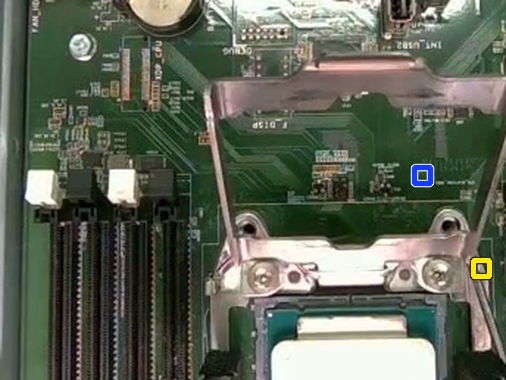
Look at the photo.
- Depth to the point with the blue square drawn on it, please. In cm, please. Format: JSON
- {"answer_cm": 15.9}
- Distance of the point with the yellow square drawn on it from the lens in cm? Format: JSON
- {"answer_cm": 15.5}
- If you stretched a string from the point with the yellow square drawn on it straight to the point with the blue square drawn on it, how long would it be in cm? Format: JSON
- {"answer_cm": 3.0}
